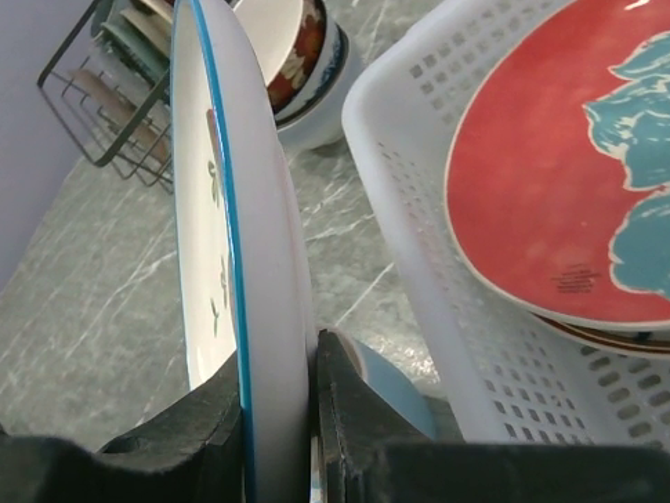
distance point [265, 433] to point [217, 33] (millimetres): 81
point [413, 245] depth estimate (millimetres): 274
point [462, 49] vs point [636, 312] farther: point [462, 49]
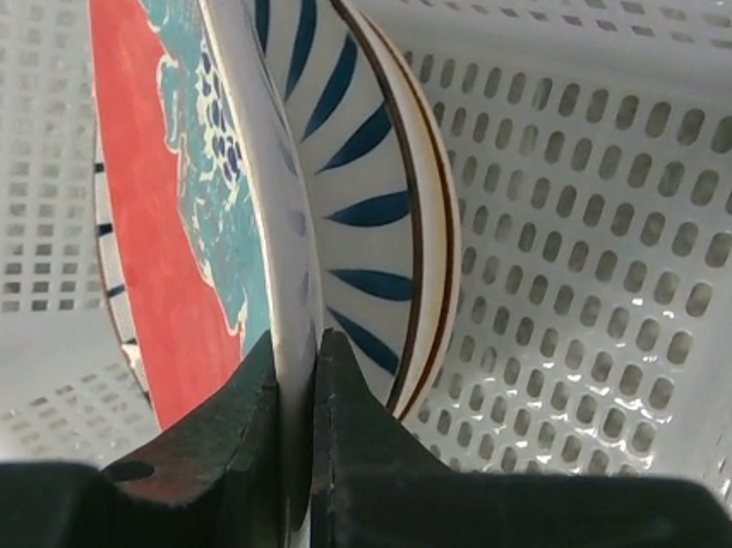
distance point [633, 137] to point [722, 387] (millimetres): 78
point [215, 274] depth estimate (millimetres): 197
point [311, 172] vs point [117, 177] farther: point [117, 177]
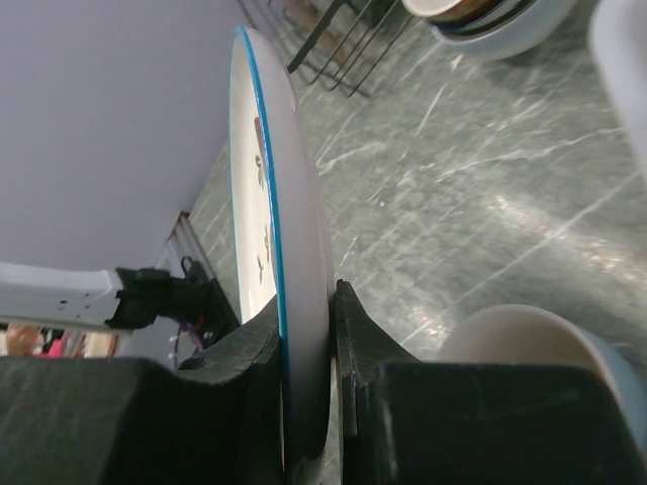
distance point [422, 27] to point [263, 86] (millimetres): 421
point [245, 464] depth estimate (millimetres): 65
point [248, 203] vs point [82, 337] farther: point [82, 337]
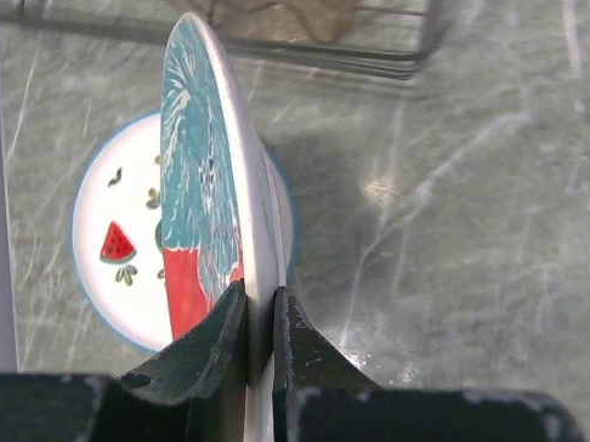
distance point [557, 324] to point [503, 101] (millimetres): 167
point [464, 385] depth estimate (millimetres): 352
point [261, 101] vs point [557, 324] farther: point [261, 101]
